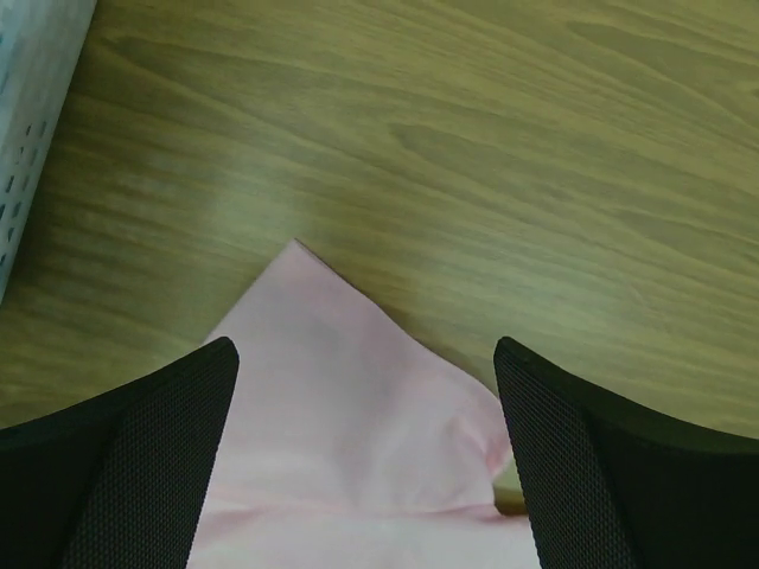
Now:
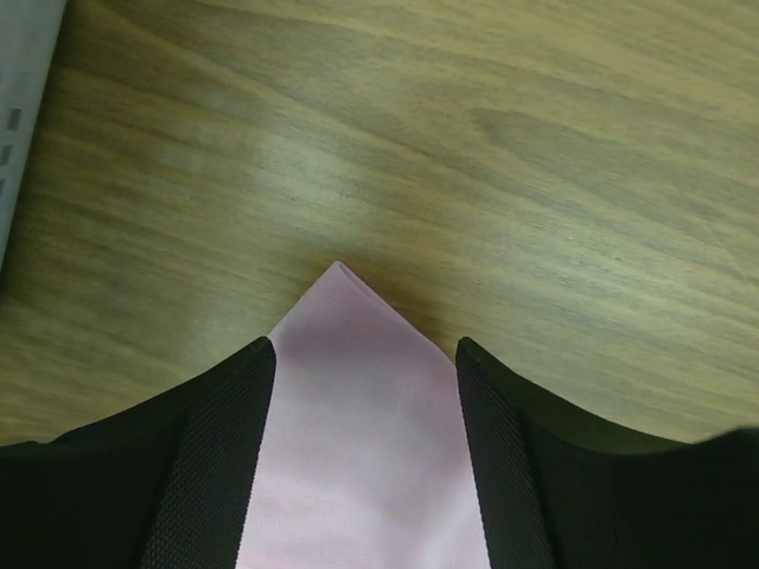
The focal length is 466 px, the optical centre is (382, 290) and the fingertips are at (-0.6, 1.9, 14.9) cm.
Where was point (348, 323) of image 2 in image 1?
[303, 289]
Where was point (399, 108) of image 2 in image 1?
[335, 123]
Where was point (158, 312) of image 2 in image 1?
[148, 286]
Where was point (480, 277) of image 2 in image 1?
[411, 258]
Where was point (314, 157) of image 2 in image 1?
[273, 159]
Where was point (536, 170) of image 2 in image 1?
[438, 167]
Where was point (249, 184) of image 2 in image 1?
[222, 181]
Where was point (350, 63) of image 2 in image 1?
[298, 91]
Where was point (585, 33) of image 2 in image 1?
[464, 71]
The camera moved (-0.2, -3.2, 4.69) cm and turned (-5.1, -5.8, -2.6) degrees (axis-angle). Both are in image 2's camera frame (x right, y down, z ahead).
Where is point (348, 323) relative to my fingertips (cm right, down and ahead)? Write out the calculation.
Same point in image 1: (303, 289)
Lens distortion: small
Without the rotation = (303, 289) rotated by (5.1, 5.8, 2.6) degrees = (352, 245)
Disparity in y = 245 - 323 = -78 px
Pixels from centre = 245 - 290 = -45 px
Depth = (focal length × move down - pixels from centre × move ahead) / disparity = (466 × (-3.2) - (-45) × 4.69) / (-78) = (-1491.2 - (-211.05)) / (-78) = -1280.15 / (-78) = 16.4 cm
Right of the camera = (x - centre x) × depth / focal length = (348 - 382) × 16.4 / 466 = -1.2 cm
Down from the camera = (y - centre y) × depth / focal length = (323 - 290) × 16.4 / 466 = 1.2 cm
Offset = (right, down, depth) - fingertips = (-1.2, 1.2, 16.4) - (-0.6, 1.9, 14.9) = (-0.6, -0.7, 1.5) cm
Between the fingers? no
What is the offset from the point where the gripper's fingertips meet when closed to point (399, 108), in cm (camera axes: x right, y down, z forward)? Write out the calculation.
Same point in image 1: (335, 123)
Lens distortion: small
Without the rotation = (335, 123) rotated by (5.1, 5.8, 2.6) degrees = (390, 74)
Disparity in y = 74 - 108 = -34 px
Pixels from centre = 74 - 290 = -216 px
Depth = (focal length × move down - pixels from centre × move ahead) / disparity = (466 × (-3.2) - (-216) × 4.69) / (-34) = (-1491.2 - (-1013.04)) / (-34) = -478.16 / (-34) = 14.1 cm
Right of the camera = (x - centre x) × depth / focal length = (399 - 382) × 14.1 / 466 = 0.5 cm
Down from the camera = (y - centre y) × depth / focal length = (108 - 290) × 14.1 / 466 = -5.5 cm
Offset = (right, down, depth) - fingertips = (0.5, -5.5, 14.1) - (-0.6, 1.9, 14.9) = (1.1, -7.4, -0.8) cm
Between the fingers? no
